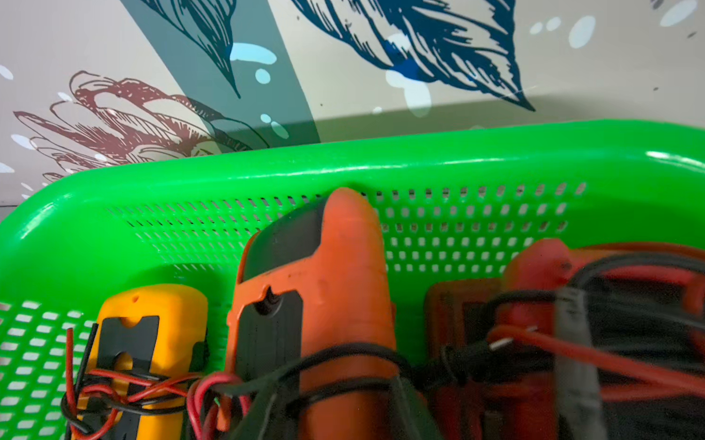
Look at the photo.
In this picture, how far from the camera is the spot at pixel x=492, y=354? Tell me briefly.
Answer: Roughly 4.2 inches from the viewpoint.
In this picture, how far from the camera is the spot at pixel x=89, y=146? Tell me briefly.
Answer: Roughly 10.6 inches from the viewpoint.
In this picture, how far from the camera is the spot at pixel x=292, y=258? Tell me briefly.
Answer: Roughly 4.9 inches from the viewpoint.
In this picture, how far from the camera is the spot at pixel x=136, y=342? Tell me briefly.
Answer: Roughly 6.9 inches from the viewpoint.
